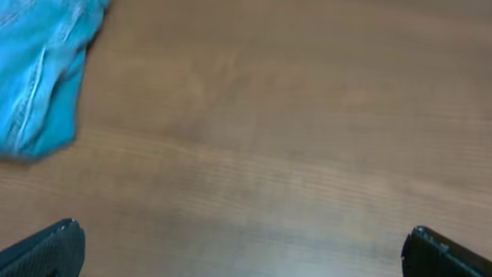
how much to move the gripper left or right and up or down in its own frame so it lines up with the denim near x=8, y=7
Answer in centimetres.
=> 23.5 cm to the left and 2.6 cm up
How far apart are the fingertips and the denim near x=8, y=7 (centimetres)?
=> approximately 36.1 cm
